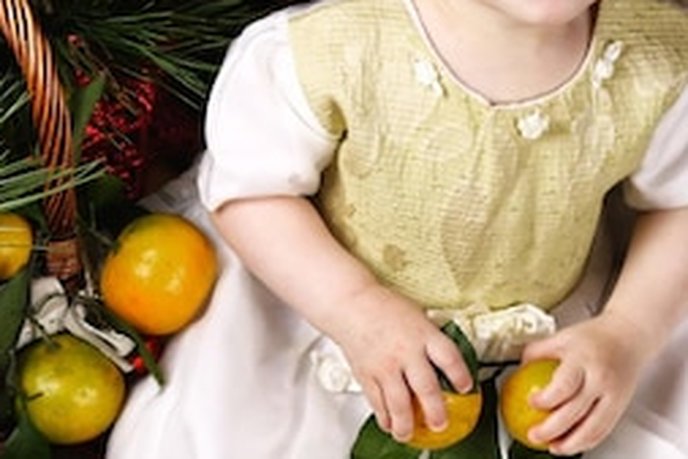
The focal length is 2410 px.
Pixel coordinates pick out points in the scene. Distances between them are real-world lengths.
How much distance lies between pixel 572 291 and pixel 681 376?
0.32 feet

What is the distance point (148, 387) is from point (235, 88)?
0.74 feet

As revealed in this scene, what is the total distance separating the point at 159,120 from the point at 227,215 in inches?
6.1

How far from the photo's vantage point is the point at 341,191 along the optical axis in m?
1.61

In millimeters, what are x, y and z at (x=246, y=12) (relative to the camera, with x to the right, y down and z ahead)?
(-72, -160, 1768)

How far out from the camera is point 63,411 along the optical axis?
163 centimetres

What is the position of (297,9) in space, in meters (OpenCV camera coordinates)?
(-0.03, -0.14, 1.58)

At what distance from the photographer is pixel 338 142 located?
1585 millimetres

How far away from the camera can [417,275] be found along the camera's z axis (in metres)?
1.61

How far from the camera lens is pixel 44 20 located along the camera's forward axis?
1680mm

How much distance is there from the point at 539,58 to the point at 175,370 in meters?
0.33

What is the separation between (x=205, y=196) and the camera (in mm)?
1610

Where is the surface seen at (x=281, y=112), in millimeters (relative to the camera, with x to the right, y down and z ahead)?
(-40, -76, 1561)

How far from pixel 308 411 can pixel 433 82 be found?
0.83ft

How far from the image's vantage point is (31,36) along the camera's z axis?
1.50 metres

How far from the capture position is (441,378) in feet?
4.99

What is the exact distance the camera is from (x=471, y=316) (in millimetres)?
1626

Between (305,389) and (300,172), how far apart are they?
0.53 ft
